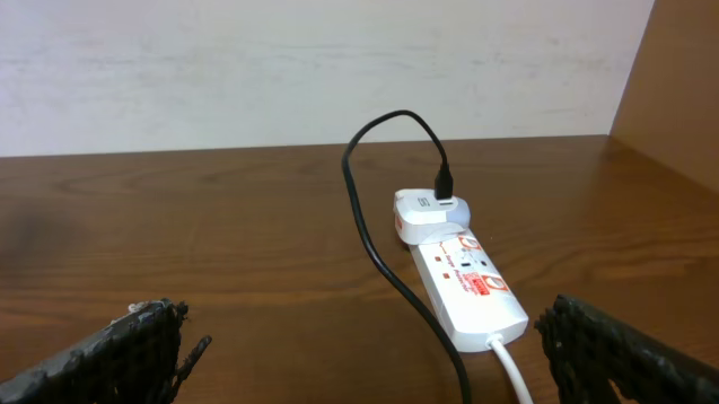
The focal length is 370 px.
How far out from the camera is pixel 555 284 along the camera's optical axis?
34.9cm

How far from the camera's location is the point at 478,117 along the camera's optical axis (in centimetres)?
64.2

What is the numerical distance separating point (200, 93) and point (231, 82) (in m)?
0.051

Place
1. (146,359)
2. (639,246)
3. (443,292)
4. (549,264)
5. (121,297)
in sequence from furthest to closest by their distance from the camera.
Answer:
(639,246) → (549,264) → (121,297) → (443,292) → (146,359)

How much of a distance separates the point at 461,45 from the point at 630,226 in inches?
13.68

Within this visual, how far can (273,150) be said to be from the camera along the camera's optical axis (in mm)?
596

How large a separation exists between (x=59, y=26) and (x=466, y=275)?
60.3 centimetres

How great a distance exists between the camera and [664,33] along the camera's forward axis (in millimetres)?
566

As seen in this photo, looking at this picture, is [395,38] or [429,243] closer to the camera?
[429,243]

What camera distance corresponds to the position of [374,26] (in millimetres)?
541

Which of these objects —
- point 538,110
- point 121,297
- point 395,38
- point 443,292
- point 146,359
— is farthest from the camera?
point 538,110

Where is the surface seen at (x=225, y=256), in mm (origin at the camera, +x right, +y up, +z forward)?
(-137, -56, 372)

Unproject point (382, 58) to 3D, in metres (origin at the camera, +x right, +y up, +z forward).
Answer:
(0.035, 0.223, 0.567)

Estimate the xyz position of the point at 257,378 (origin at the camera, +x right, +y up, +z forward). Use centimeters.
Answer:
(-7.3, -12.7, 26.1)

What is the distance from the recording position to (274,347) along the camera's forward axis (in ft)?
0.929

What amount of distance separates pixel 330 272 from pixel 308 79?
33.8 centimetres

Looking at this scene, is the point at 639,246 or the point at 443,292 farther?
the point at 639,246

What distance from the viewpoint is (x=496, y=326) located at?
0.276 meters

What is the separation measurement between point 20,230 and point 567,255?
60.4cm

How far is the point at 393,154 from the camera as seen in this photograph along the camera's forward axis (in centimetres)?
58.8

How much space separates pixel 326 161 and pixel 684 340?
1.462 ft

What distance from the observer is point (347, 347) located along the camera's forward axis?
0.284m

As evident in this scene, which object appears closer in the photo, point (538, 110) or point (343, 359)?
point (343, 359)
